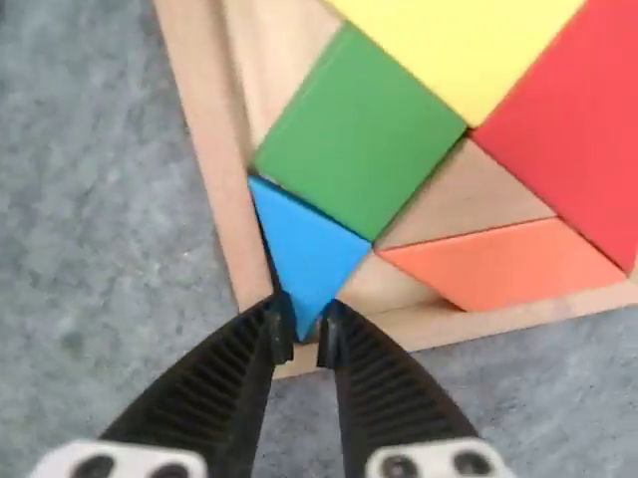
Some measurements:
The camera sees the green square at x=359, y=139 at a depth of 102 mm.
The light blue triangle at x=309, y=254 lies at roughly 114 mm from the camera.
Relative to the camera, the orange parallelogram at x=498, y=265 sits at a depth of 120 mm.
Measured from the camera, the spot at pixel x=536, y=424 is 160 mm away.
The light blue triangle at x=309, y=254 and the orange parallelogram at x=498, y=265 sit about 51 mm from each other.
